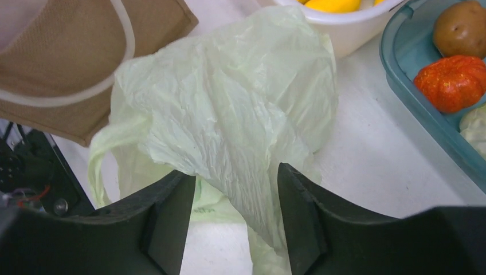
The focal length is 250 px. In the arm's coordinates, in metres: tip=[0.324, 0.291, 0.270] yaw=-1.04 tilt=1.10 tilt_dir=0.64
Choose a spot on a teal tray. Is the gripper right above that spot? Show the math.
Teal tray: at (401, 52)
Where the gripper would land: (274, 183)
Error right in the picture ~ 0.206 m
Error up in the picture ~ 0.199 m
Picture right, in the arm's axes = (cos(yaw), sin(yaw)) = (cos(-1.04), sin(-1.04)) = (0.506, -0.862)
Picture up, in the arm's axes = (-sin(yaw), cos(yaw)) = (0.862, 0.506)
Move = error right * picture right + error up * picture up = 0.206 * (0.506, -0.862) + 0.199 * (0.862, 0.506) = (0.276, -0.077) m
Target = tip + move = (0.324, 0.291) + (0.276, -0.077) = (0.600, 0.214) m
Length of the move = sqrt(0.276**2 + (-0.077)**2) = 0.287 m
Lined up (within 0.02 m)? 0.287 >= 0.02, so no
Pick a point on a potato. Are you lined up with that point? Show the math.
Potato: at (461, 28)
Where the gripper would land: (274, 183)
Error right in the picture ~ 0.264 m
Error up in the picture ~ 0.201 m
Picture right, in the arm's axes = (cos(yaw), sin(yaw)) = (cos(-1.04), sin(-1.04)) = (0.506, -0.862)
Picture up, in the arm's axes = (-sin(yaw), cos(yaw)) = (0.862, 0.506)
Move = error right * picture right + error up * picture up = 0.264 * (0.506, -0.862) + 0.201 * (0.862, 0.506) = (0.307, -0.126) m
Target = tip + move = (0.324, 0.291) + (0.307, -0.126) = (0.631, 0.165) m
Length of the move = sqrt(0.307**2 + (-0.126)**2) = 0.332 m
Lined up (within 0.02 m)? 0.332 >= 0.02, so no
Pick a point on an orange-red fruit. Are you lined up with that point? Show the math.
Orange-red fruit: at (453, 80)
Where the gripper would land: (274, 183)
Error right in the picture ~ 0.234 m
Error up in the picture ~ 0.121 m
Picture right, in the arm's axes = (cos(yaw), sin(yaw)) = (cos(-1.04), sin(-1.04)) = (0.506, -0.862)
Picture up, in the arm's axes = (-sin(yaw), cos(yaw)) = (0.862, 0.506)
Move = error right * picture right + error up * picture up = 0.234 * (0.506, -0.862) + 0.121 * (0.862, 0.506) = (0.223, -0.140) m
Target = tip + move = (0.324, 0.291) + (0.223, -0.140) = (0.547, 0.151) m
Length of the move = sqrt(0.223**2 + (-0.140)**2) = 0.263 m
Lined up (within 0.02 m)? 0.263 >= 0.02, so no
